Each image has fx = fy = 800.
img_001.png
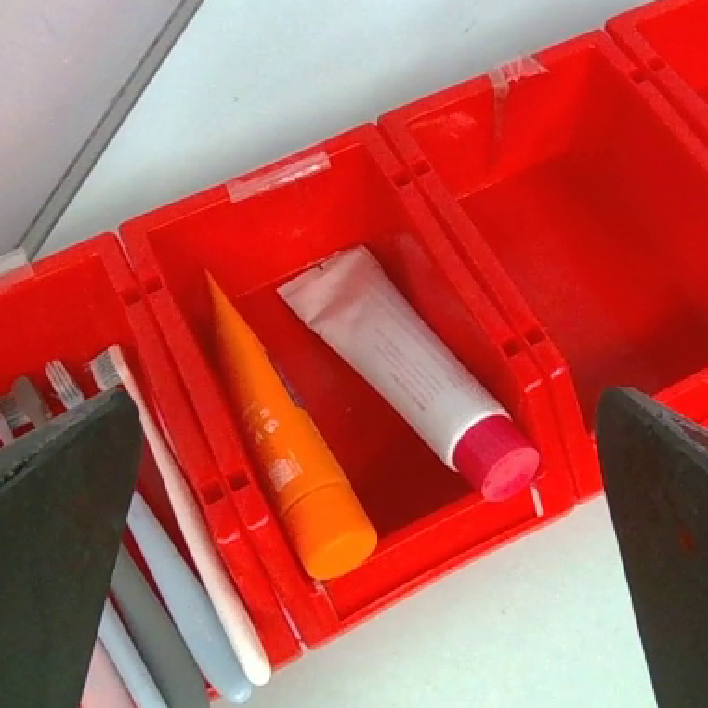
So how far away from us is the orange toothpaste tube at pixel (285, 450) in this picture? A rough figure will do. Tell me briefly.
Depth: 30 centimeters.
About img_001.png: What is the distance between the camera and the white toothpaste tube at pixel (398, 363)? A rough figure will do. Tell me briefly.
The depth is 33 centimeters.
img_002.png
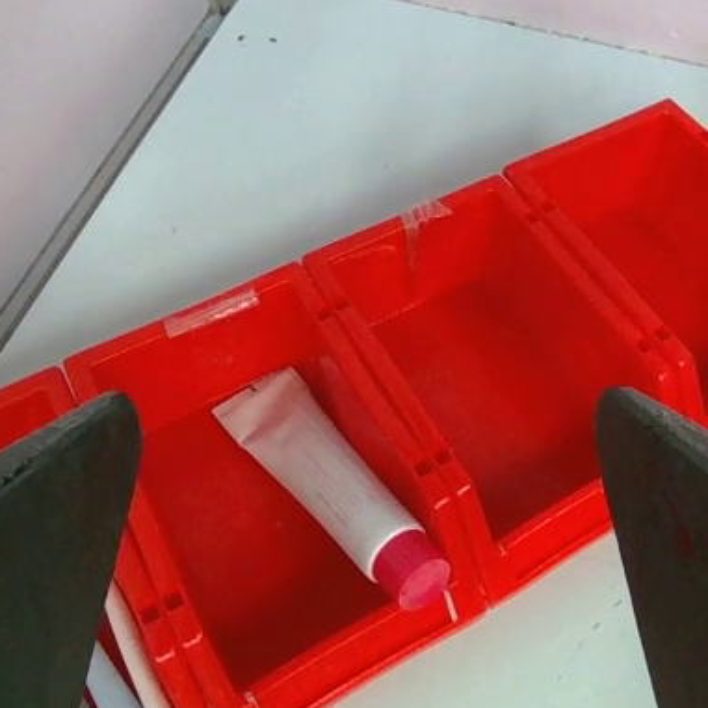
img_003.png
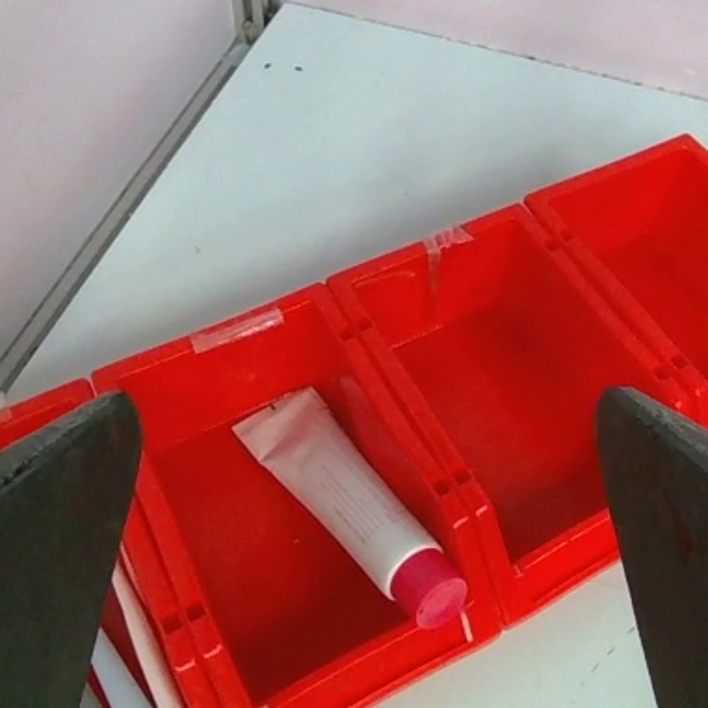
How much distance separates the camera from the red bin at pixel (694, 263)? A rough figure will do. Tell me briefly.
Close to 49 centimeters.
